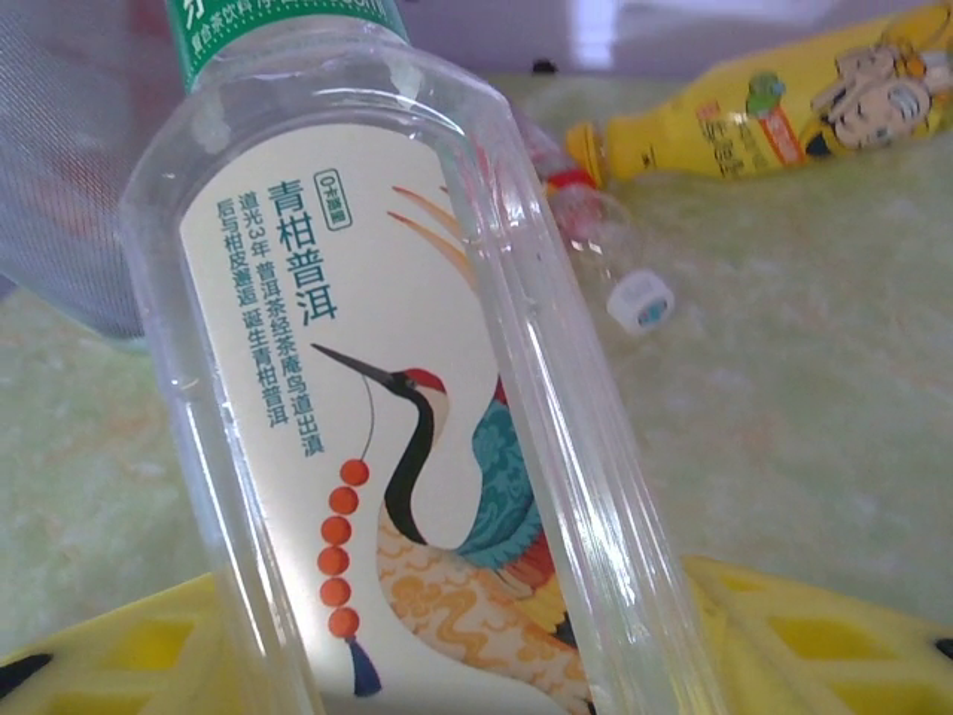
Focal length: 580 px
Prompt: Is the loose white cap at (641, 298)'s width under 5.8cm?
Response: yes

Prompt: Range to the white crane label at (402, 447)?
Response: 7.0cm

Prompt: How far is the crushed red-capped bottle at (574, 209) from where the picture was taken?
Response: 31.8cm

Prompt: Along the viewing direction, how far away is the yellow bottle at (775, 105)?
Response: 31.1cm

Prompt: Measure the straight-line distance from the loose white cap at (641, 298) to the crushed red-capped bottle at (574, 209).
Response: 6.8cm

